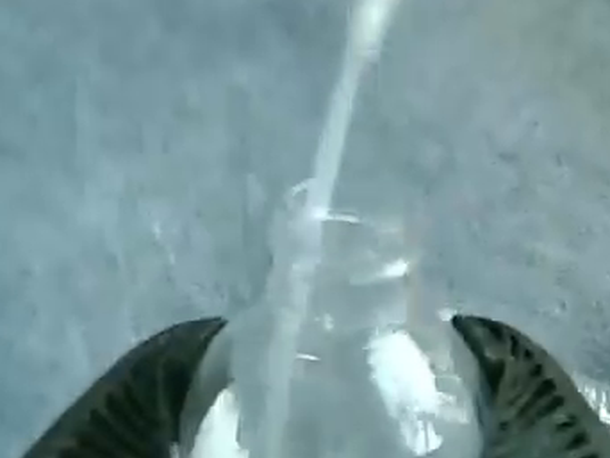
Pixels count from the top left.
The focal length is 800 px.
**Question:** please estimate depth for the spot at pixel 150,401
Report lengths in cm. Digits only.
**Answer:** 10.4

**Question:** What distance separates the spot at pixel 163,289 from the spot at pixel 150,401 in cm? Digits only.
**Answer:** 19.4

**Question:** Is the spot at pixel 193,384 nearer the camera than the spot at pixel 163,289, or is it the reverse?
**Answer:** spot at pixel 193,384

